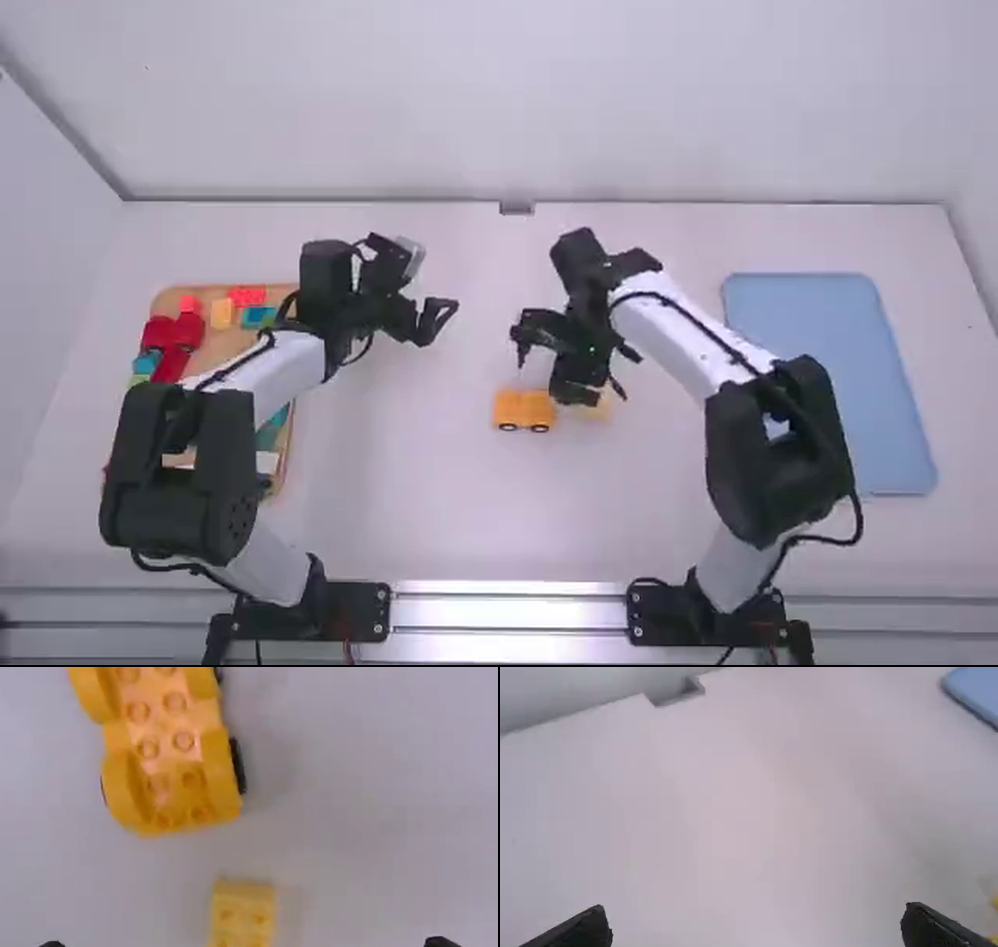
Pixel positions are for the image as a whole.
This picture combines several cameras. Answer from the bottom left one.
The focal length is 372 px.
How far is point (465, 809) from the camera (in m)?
0.183
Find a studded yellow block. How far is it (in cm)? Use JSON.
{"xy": [242, 923], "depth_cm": 18.3}
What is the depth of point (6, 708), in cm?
17.3
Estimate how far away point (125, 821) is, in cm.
16.1
